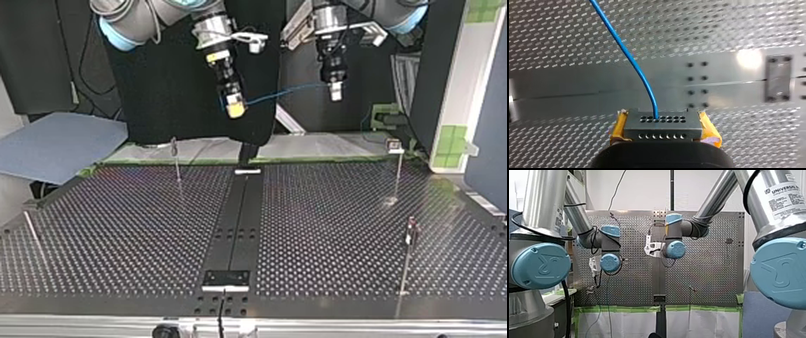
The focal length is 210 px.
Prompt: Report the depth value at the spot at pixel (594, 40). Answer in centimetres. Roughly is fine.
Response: 46 centimeters

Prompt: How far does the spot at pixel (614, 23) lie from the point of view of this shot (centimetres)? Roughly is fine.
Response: 45 centimeters

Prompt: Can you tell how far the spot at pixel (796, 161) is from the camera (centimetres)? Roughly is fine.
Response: 48 centimeters

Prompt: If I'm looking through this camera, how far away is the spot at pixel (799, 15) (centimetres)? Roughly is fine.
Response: 42 centimeters

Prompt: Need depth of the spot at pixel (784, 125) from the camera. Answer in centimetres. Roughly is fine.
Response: 47 centimeters

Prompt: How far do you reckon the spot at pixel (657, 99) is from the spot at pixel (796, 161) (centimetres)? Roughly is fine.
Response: 35 centimeters

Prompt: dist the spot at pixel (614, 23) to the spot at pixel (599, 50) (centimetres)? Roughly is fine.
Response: 7 centimeters

